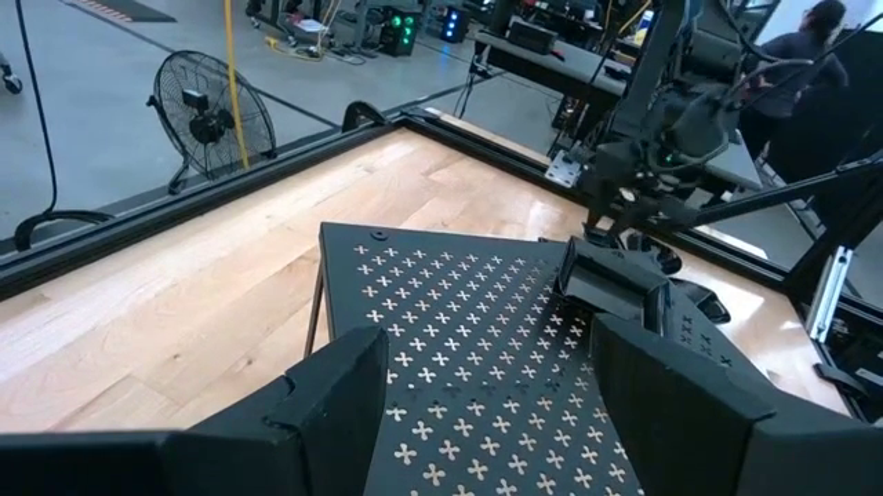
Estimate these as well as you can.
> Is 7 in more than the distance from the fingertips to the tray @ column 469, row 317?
Yes
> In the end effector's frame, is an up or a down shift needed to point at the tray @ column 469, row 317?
Down
